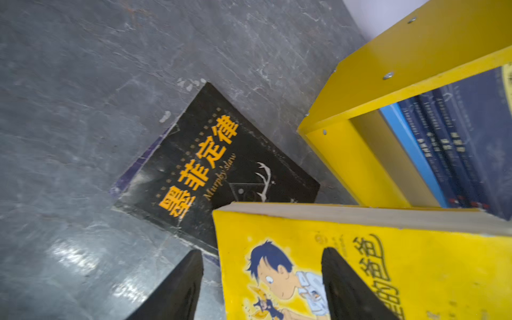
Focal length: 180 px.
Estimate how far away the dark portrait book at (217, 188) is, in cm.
20.2
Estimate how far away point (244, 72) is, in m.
0.277
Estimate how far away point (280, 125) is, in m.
0.299
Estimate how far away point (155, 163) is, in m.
0.178
